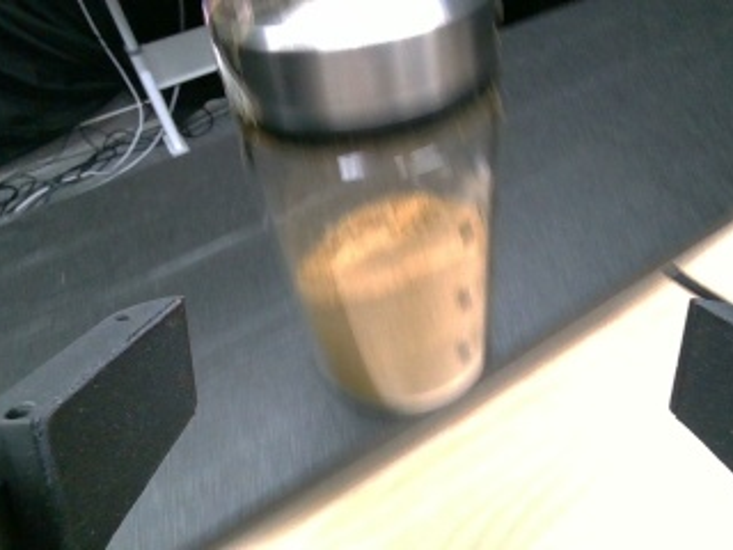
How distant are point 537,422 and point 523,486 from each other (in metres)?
0.048

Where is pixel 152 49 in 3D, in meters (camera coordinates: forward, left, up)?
(1.545, 0.662, 0.699)

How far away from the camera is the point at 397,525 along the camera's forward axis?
0.314 meters

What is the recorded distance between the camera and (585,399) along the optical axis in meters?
0.356

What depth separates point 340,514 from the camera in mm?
324

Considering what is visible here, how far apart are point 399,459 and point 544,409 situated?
0.111 metres

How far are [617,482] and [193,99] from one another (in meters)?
1.876

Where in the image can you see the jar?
(385, 207)

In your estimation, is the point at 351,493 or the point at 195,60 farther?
the point at 195,60

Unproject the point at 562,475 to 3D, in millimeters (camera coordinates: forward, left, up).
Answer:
(322, -129, -132)

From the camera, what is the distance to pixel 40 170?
1.753 m

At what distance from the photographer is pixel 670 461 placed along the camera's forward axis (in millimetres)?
318

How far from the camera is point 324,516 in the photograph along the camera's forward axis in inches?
12.74

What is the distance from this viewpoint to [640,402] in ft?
1.148

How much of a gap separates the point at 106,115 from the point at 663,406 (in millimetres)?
1977

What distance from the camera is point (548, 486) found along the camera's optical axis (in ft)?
1.042

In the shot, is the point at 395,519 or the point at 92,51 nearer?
the point at 395,519

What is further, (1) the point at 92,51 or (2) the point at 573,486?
(1) the point at 92,51
